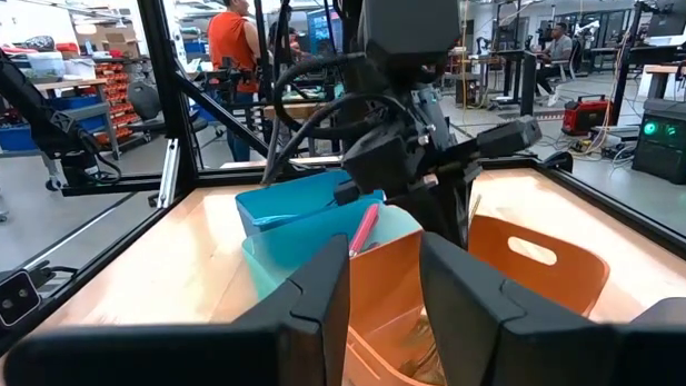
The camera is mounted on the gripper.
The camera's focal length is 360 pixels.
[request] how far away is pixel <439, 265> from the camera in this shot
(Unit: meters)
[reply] about 0.084 metres
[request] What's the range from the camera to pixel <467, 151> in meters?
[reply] about 0.268 metres
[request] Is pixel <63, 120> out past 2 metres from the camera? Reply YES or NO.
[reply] NO
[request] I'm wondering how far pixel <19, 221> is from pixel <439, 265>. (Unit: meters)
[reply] about 3.406 metres
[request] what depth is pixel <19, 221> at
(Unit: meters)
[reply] about 2.563 metres
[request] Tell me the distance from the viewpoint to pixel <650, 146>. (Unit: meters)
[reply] about 3.023 metres
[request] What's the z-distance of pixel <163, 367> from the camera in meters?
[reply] about 0.035 metres
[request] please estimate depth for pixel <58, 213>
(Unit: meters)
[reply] about 2.664 metres
